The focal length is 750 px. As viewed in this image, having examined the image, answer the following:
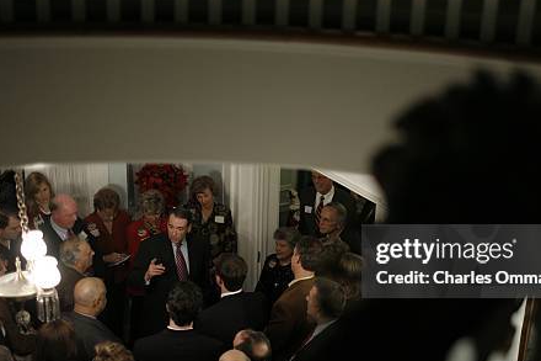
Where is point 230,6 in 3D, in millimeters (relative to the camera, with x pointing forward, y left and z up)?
(3821, 204, 885)

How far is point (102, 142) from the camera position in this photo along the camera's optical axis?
370cm

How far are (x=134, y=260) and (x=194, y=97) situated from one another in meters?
1.97

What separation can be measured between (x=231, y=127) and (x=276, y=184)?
3.27m

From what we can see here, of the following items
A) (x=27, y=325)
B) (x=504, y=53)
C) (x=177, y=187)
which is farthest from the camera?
(x=177, y=187)

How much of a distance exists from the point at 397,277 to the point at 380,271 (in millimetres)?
343

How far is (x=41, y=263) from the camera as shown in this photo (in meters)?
3.56

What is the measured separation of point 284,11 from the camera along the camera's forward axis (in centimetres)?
364

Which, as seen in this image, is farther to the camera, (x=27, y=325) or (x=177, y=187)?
(x=177, y=187)

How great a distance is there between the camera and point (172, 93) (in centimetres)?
366

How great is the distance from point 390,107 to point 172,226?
218 cm

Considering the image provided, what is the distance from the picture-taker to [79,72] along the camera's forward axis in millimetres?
3606

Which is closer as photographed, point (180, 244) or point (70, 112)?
point (70, 112)

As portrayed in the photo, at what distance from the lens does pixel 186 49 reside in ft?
11.8

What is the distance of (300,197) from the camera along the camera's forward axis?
255 inches

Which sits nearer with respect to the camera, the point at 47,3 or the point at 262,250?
the point at 47,3

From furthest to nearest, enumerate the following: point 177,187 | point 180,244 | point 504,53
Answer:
point 177,187 → point 180,244 → point 504,53

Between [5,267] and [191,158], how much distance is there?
1708 millimetres

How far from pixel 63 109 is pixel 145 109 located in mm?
392

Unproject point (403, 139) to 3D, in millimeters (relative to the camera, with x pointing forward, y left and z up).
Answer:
(679, -122, 37)

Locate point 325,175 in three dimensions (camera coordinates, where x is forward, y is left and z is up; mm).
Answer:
(6172, -453, 41)

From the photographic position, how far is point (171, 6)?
377 cm

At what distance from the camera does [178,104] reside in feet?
12.0
